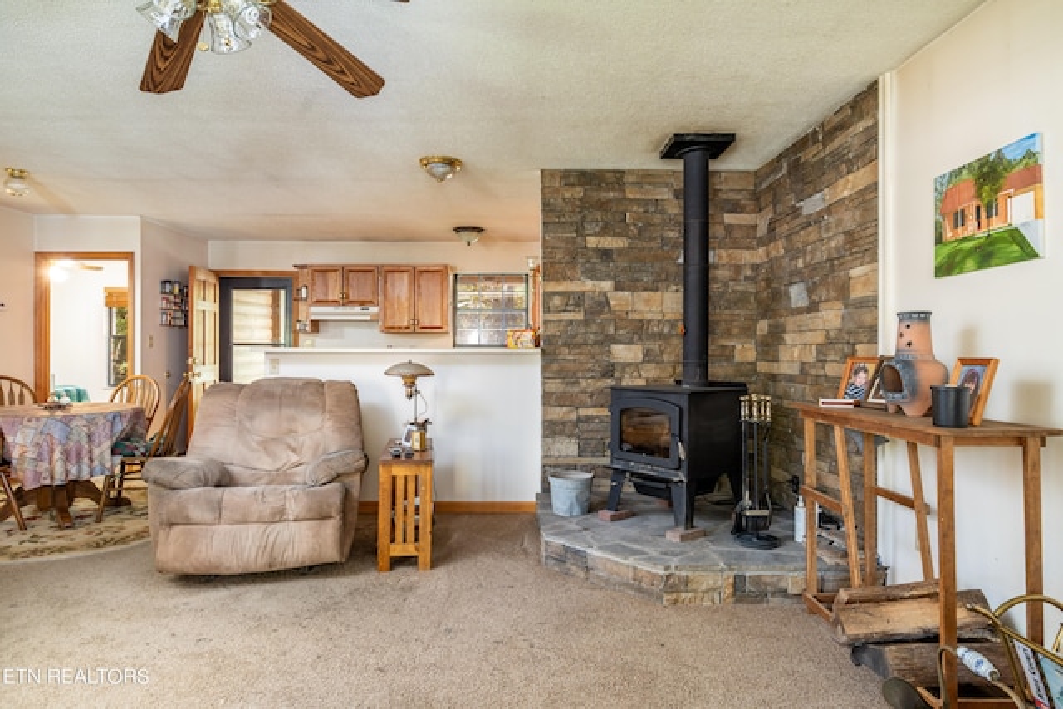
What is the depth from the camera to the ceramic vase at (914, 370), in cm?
210.0
